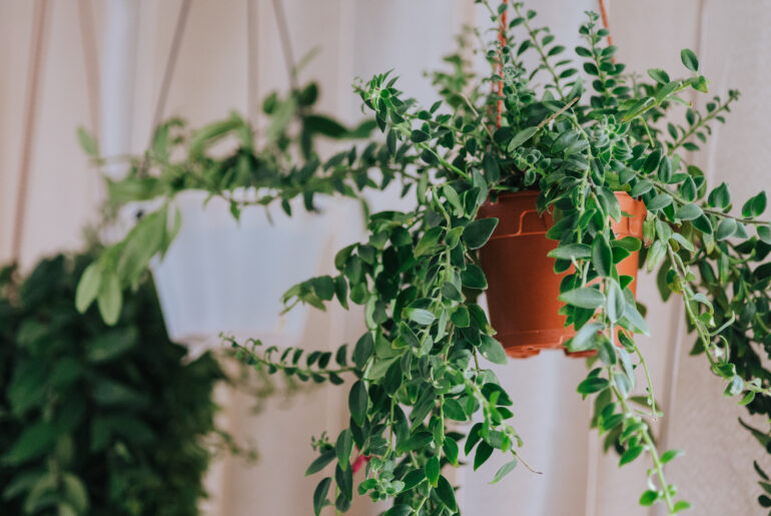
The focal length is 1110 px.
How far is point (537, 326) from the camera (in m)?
0.837
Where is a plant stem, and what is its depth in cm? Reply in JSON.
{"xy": [699, 126], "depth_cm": 92.5}
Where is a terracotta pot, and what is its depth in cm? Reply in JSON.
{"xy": [535, 272], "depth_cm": 84.0}
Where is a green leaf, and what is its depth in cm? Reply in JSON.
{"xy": [109, 298], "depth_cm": 109.9}
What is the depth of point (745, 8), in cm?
96.9
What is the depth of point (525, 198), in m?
0.842
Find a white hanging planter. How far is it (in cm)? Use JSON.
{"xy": [241, 269], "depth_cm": 113.0}
